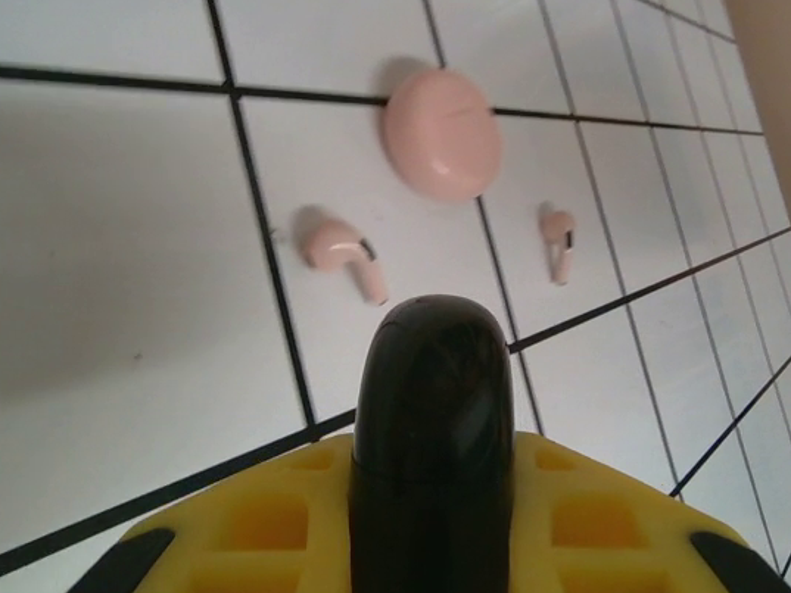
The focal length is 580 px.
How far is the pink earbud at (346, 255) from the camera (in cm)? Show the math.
Actual span ≈ 2.6 cm
Edge pixels: (310, 233), (383, 278)
Span in the image = √((383 − 310)² + (278 − 233)²) = 86 px
Distance from the camera = focal length × actual span / span in the image = 580 × 2.6 / 86 = 17.5 cm
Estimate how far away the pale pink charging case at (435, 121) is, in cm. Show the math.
Actual span ≈ 4.6 cm
Edge pixels: (419, 74), (463, 199)
Span in the image = √((463 − 419)² + (199 − 74)²) = 133 px
Distance from the camera = focal length × actual span / span in the image = 580 × 4.6 / 133 = 20.1 cm
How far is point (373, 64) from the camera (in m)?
0.212
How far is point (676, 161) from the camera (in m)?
0.403
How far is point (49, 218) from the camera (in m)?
0.128
